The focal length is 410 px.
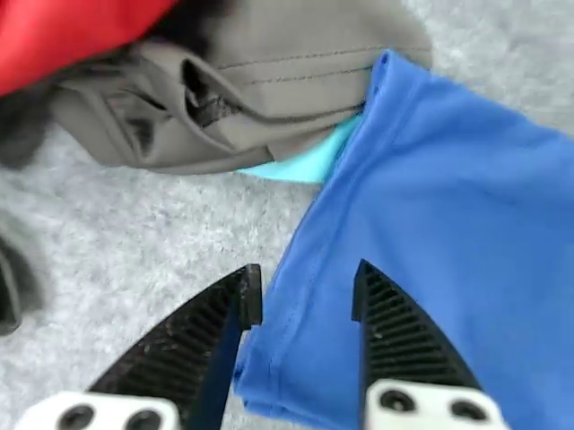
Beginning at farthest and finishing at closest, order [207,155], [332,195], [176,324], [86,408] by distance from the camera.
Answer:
[332,195], [207,155], [176,324], [86,408]

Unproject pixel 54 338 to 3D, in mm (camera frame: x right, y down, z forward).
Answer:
(-92, 53, 170)

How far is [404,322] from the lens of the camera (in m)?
0.10

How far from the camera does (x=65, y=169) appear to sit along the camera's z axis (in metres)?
0.15

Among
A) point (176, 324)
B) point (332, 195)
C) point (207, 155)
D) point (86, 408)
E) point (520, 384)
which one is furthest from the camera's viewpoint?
point (520, 384)

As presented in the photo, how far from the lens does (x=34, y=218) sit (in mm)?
156

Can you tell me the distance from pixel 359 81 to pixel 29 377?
18.1cm

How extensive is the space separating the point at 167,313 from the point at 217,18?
0.372ft

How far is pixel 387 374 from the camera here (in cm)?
8.4

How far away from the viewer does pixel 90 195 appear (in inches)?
6.06

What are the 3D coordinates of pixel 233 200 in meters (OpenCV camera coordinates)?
(-0.016, -0.004, 0.155)

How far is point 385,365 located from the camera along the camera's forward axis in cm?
8.6

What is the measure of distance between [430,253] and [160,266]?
0.11 meters

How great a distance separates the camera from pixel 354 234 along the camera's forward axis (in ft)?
0.53

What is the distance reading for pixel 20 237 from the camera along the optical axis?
6.25 inches

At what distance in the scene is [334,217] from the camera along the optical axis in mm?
158

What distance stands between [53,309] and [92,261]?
2.8 cm

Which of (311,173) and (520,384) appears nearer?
(311,173)

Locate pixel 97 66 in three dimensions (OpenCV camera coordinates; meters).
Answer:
(-0.058, -0.047, 0.134)

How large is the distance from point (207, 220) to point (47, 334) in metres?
0.08

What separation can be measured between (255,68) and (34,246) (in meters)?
0.11

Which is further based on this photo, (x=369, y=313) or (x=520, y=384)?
(x=520, y=384)

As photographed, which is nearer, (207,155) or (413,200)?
(207,155)
